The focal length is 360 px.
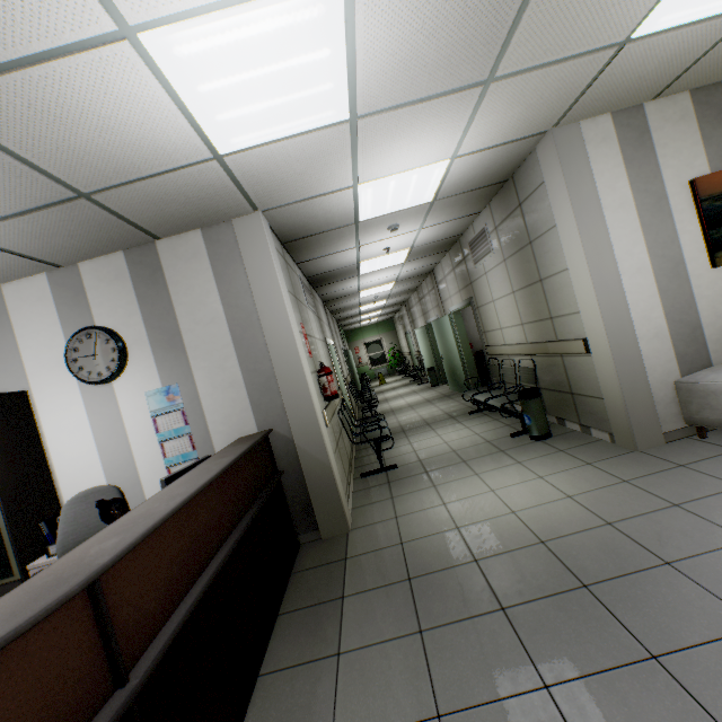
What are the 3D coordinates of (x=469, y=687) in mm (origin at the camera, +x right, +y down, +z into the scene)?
(517, 1551, 1714)

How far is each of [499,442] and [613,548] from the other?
260cm

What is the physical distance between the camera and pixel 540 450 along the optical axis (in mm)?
4273

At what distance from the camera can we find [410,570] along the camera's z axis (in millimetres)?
2721

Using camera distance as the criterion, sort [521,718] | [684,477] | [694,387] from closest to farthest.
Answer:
[521,718]
[684,477]
[694,387]

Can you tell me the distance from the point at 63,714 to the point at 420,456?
181 inches

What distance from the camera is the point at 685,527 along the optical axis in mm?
2367

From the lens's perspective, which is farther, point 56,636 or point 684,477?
point 684,477

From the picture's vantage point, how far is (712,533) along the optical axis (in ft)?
7.39

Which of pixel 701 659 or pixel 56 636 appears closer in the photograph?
pixel 56 636

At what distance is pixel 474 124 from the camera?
3.07m

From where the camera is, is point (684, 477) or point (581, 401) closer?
point (684, 477)

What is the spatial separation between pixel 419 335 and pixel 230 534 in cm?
1126

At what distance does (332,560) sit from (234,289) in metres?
2.69

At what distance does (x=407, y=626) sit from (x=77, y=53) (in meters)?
3.41

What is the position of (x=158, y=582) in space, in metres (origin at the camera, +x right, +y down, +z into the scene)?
(-0.88, 0.96, 1.57)

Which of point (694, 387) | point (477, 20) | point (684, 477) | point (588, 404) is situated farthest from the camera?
point (588, 404)

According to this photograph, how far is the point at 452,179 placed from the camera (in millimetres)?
4082

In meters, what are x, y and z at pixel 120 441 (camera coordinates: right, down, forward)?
(-2.41, 0.81, 3.62)

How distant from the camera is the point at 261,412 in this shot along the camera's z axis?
361cm

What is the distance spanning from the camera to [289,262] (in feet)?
16.1

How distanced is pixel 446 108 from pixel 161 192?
2276 millimetres

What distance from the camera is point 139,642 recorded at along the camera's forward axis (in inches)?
54.4
